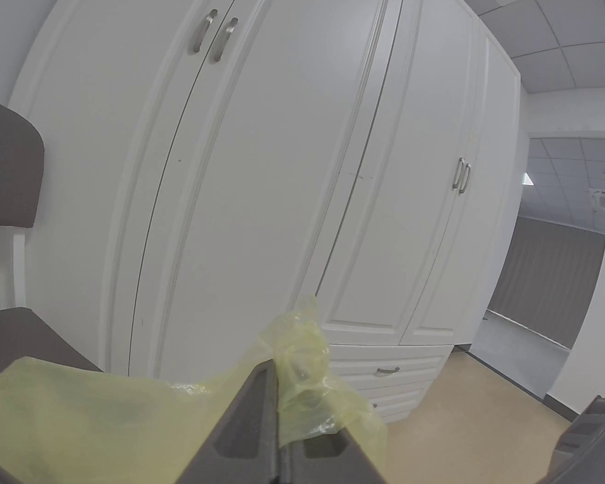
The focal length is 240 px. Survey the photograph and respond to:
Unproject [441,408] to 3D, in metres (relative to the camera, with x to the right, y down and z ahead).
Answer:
(0.825, 0.957, 1.118)

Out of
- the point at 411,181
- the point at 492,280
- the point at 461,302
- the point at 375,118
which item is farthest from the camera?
the point at 492,280

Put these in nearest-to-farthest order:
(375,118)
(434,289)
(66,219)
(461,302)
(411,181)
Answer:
(66,219)
(375,118)
(411,181)
(434,289)
(461,302)

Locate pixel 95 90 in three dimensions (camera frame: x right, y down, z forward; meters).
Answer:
(-0.380, -0.287, 0.303)

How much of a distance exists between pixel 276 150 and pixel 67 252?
478mm

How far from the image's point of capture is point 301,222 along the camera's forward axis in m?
0.52

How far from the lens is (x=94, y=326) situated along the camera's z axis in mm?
392

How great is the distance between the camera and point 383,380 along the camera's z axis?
0.78m

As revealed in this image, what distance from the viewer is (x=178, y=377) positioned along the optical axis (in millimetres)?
492

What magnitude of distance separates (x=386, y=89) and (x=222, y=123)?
41.8 cm

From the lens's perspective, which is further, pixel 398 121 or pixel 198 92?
pixel 398 121

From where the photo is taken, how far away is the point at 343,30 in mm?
457

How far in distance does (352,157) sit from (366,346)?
0.55 meters

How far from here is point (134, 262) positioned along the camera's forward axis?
406 mm

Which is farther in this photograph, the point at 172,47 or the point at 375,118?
the point at 375,118

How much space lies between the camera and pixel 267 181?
475 mm

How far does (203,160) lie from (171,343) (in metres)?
0.41

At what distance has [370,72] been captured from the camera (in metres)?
0.51

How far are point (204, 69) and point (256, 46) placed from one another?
0.391ft

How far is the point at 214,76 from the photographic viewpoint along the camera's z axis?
0.39 meters

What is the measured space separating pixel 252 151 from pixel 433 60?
2.081ft

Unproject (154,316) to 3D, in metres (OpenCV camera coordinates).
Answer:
(-0.313, 0.161, 0.444)
